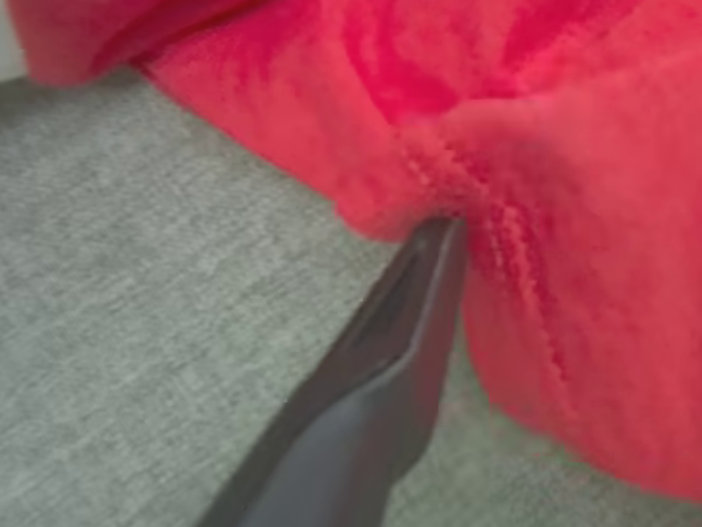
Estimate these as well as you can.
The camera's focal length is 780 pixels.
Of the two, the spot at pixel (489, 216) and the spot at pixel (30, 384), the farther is the spot at pixel (30, 384).
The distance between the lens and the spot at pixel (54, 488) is 123 millimetres.
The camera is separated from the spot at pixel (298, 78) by 121 millimetres.
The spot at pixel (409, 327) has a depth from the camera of 91 millimetres.
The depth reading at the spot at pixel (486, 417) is 116 millimetres.
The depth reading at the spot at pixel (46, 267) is 129 millimetres.
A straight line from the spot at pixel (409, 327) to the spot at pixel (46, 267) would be 62 millimetres long.
